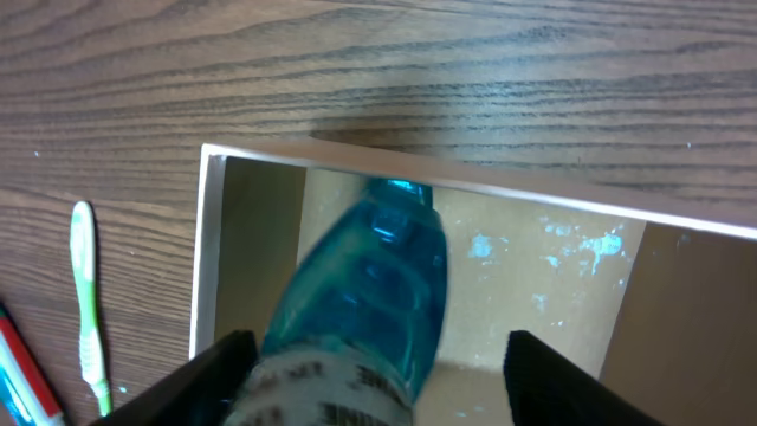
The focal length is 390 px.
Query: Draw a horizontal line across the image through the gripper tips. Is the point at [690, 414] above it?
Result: no
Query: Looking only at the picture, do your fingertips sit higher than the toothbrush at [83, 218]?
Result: no
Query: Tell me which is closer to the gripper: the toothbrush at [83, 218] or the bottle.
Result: bottle
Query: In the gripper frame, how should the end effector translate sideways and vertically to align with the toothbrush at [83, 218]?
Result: 18.0 cm to the left / 3.0 cm down
